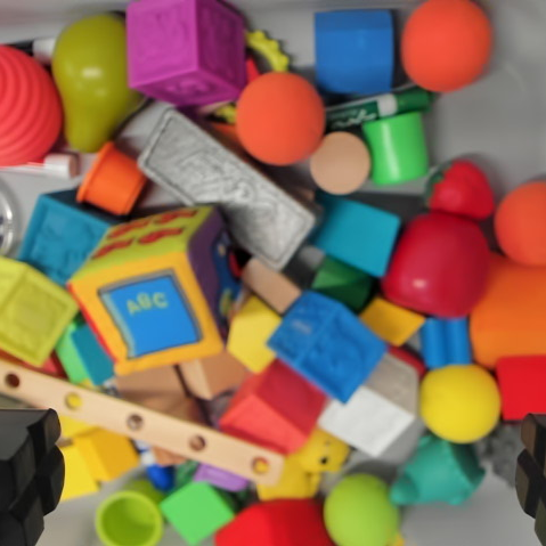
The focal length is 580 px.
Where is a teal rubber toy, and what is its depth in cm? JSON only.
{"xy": [439, 473], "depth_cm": 45.5}
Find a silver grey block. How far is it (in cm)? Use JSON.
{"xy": [228, 188], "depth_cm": 39.7}
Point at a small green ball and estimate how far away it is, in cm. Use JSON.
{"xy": [361, 510], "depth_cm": 46.5}
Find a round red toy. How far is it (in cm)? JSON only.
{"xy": [439, 265], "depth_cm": 39.7}
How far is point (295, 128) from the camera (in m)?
0.375
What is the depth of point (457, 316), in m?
0.414
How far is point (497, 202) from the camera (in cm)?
45.8
